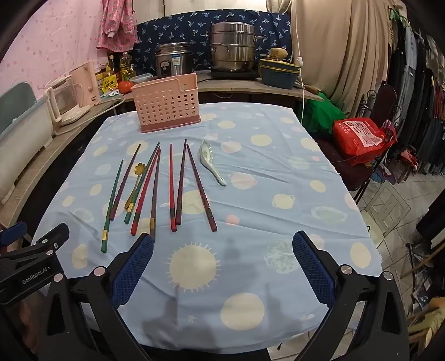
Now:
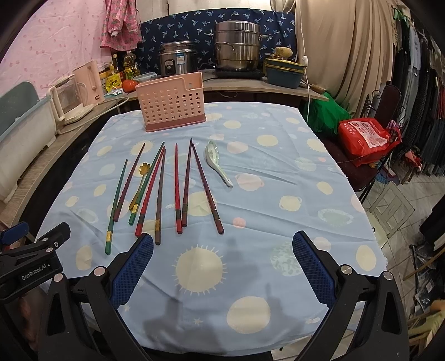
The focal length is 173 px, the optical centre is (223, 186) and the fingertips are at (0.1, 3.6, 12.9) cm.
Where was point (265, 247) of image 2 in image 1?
[258, 244]
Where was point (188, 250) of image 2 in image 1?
[182, 247]
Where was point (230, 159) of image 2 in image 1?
[224, 158]
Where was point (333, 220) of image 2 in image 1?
[327, 218]
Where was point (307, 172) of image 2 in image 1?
[300, 170]
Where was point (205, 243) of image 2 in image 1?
[199, 241]
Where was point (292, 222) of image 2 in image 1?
[285, 219]
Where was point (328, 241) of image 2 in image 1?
[322, 238]
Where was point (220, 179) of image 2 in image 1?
[214, 178]
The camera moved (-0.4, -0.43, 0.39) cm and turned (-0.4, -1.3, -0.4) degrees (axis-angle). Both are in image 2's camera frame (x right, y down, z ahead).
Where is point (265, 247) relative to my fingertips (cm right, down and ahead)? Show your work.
Match in image 1: (258, 244)
Lens distortion: small
With the camera's turn undone = (258, 244) rotated by (0.4, 1.3, 0.4) degrees = (262, 243)
Parallax in y = 243 − 247 = -4 px, too small to triangulate
Depth by eye ≈ 21.9 cm
Right of the camera ≈ 5.6 cm
Down from the camera ≈ 8.2 cm
From the fingertips = (right, down, depth) − fingertips = (5.6, 8.2, 21.9) − (0.1, 3.6, 12.9) = (5.5, 4.6, 9.0) cm
Between the fingers? no
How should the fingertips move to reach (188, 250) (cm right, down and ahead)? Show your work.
Match in image 1: (182, 247)
Lens distortion: small
With the camera's turn undone = (182, 247) rotated by (0.4, 1.3, 0.4) degrees = (186, 245)
Parallax in y = 245 − 250 = -5 px, too small to triangulate
Depth by eye ≈ 21.8 cm
Right of the camera ≈ -4.7 cm
Down from the camera ≈ 8.6 cm
From the fingertips = (right, down, depth) − fingertips = (-4.7, 8.6, 21.8) − (0.1, 3.6, 12.9) = (-4.8, 5.0, 8.9) cm
Between the fingers? no
